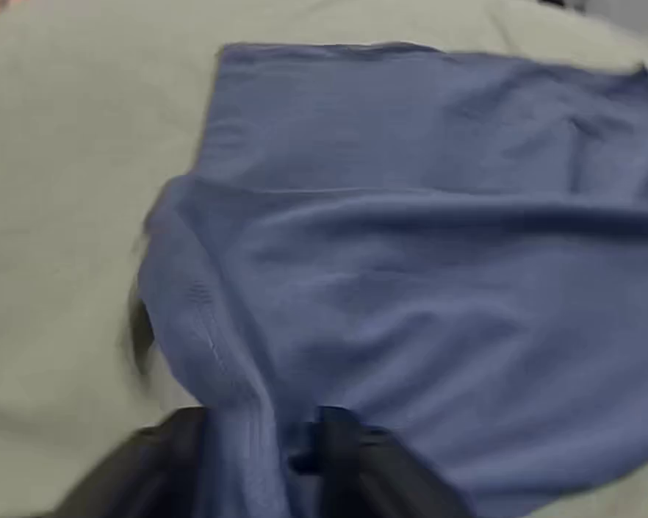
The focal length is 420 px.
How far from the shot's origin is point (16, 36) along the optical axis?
1.394ft

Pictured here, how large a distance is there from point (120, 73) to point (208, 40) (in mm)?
102

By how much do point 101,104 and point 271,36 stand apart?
18.9 centimetres

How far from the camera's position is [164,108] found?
243 mm

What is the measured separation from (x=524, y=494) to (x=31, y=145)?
1.046 feet

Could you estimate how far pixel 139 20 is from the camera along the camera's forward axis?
16.63 inches

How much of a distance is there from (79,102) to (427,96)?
0.813 ft

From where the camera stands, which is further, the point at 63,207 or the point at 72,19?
the point at 72,19

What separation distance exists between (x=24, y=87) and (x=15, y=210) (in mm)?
199

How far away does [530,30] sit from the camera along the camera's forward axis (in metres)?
0.508

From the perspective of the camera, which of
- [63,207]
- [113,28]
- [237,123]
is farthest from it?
[113,28]

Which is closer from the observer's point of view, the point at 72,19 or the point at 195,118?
the point at 195,118

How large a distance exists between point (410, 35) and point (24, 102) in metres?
0.376

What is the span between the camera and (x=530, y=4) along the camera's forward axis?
720 mm

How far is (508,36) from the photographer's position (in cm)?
45.8

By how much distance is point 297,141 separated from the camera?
0.233 m

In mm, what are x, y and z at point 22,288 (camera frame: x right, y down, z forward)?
(-119, 13, 136)

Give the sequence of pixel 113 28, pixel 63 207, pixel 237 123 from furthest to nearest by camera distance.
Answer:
pixel 113 28
pixel 237 123
pixel 63 207

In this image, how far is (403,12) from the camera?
1.585ft

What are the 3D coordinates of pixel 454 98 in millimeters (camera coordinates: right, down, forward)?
(94, -110, 272)

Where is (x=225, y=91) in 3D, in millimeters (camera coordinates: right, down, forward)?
(-63, -111, 256)

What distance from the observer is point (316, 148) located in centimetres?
23.2
